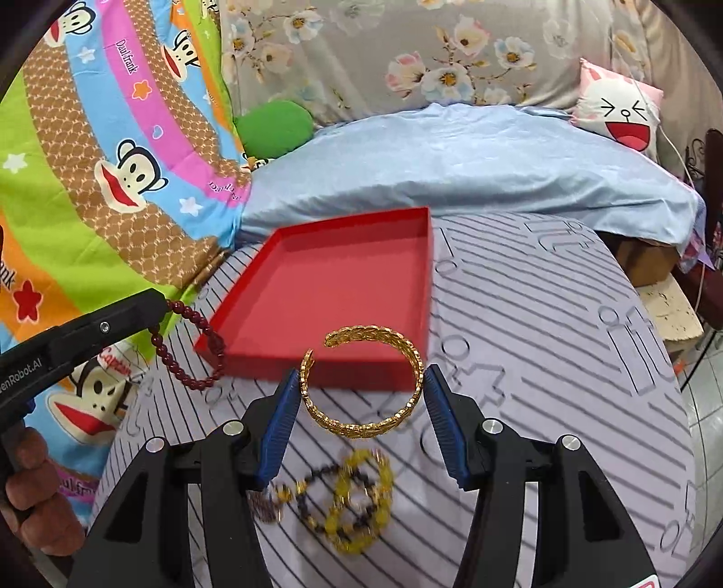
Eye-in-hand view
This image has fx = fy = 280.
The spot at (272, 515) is 0.0in above the table.
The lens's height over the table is 8.5in.
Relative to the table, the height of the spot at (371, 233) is 0.7in.
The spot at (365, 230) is 0.9in above the table.
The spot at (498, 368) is 0.0in above the table.
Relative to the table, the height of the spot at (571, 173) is 1.1in.
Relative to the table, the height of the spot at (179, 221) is 4.1in.
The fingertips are 4.0in off the table.
